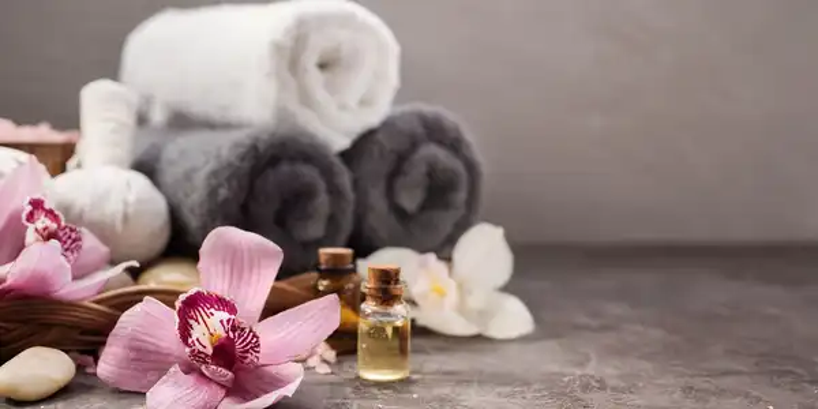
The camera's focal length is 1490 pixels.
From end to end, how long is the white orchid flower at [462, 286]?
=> 0.122 metres.
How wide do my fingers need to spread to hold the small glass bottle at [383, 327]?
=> 0.029 metres.
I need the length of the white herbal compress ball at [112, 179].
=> 0.114 metres.
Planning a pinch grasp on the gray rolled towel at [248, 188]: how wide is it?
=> 0.092 metres.
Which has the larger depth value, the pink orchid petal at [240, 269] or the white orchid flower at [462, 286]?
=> The white orchid flower.
